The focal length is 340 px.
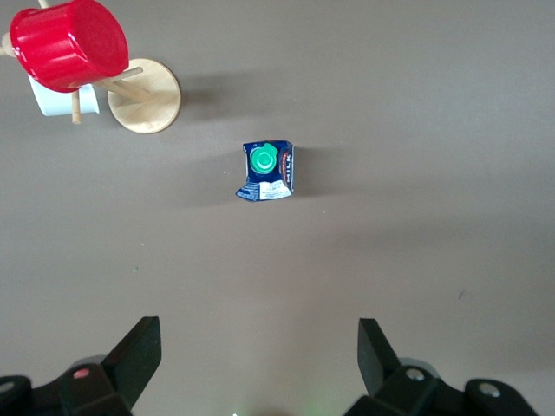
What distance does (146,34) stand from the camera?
567 millimetres

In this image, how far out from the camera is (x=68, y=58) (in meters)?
0.285

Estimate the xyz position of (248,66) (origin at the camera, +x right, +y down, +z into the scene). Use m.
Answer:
(-0.054, -0.250, 0.574)

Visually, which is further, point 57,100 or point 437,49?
point 437,49

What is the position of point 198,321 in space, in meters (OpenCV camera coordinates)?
(-0.159, 0.214, 0.651)

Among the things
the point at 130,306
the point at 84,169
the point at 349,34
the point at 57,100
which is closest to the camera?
the point at 57,100

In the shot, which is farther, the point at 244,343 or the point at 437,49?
the point at 244,343

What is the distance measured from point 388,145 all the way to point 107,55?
0.452 m

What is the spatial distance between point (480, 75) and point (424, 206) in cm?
24.1

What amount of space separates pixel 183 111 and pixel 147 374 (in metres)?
0.523

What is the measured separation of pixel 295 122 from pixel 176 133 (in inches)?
8.29

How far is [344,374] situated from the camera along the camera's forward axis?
66.5cm

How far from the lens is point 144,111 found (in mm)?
575

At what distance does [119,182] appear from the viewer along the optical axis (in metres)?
0.609

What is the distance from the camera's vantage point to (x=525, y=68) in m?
0.568

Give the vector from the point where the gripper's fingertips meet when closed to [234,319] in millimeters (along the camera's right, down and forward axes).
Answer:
(-78, 146, 485)

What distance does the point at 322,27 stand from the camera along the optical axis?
22.13 inches

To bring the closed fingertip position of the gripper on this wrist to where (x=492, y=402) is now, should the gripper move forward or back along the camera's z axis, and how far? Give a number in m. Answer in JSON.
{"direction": "back", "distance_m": 0.074}

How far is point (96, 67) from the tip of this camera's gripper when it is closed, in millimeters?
281

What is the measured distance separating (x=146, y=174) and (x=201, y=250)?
171 mm

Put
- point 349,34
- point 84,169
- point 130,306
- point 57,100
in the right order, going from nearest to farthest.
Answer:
point 57,100 < point 349,34 < point 84,169 < point 130,306

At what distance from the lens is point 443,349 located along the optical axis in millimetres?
654

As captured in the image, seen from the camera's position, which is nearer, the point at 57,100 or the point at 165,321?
the point at 57,100

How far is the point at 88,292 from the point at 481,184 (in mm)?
764

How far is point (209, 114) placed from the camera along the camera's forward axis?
1.929ft

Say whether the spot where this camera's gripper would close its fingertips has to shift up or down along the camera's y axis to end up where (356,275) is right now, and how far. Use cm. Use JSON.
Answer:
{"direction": "down", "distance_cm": 5.7}

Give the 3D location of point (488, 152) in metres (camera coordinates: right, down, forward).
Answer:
(0.370, -0.105, 0.592)
